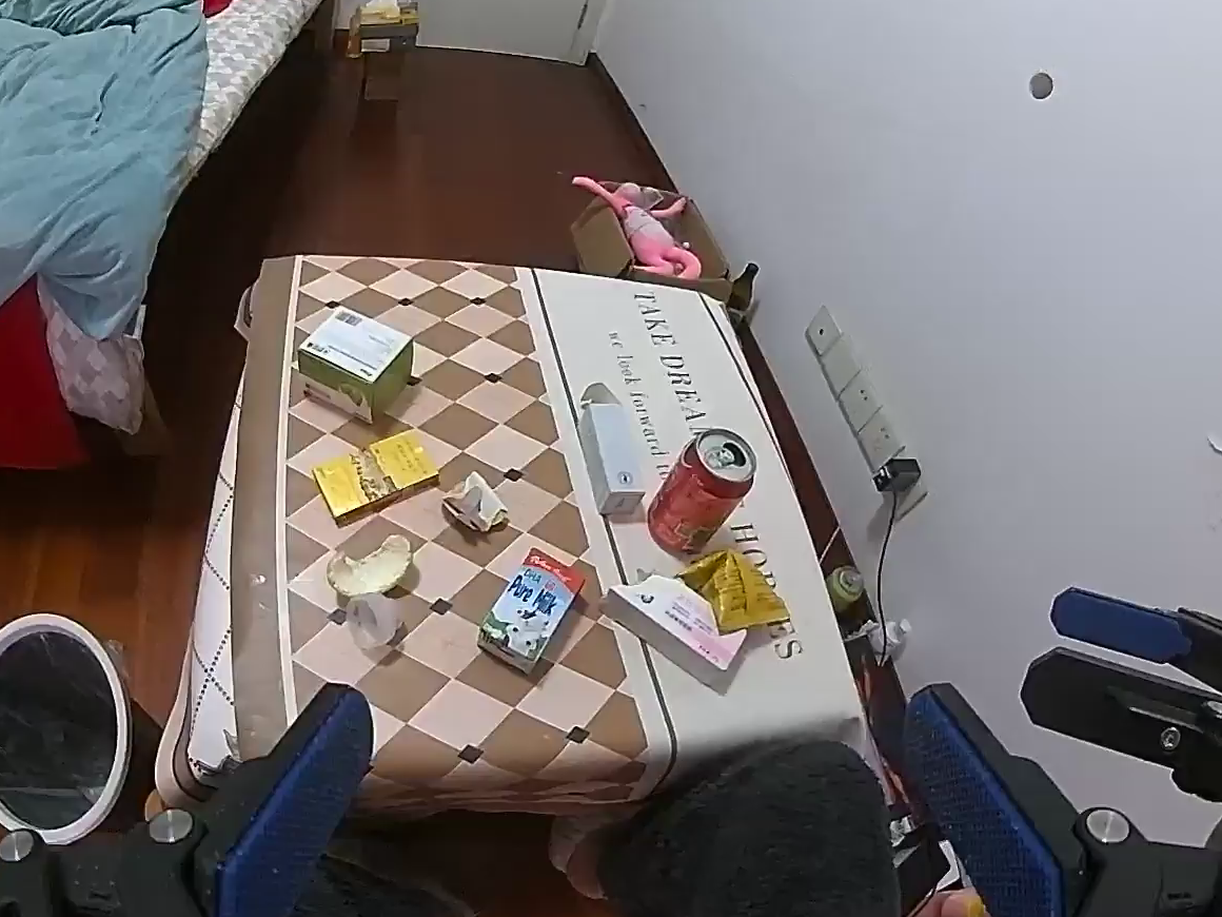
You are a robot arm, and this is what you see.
### Guess the length of the red can at (714, 470). [millimetres]
roughly 125 millimetres

### Measure the width of the red can at (714, 470) from the image. [millimetres]
roughly 62 millimetres

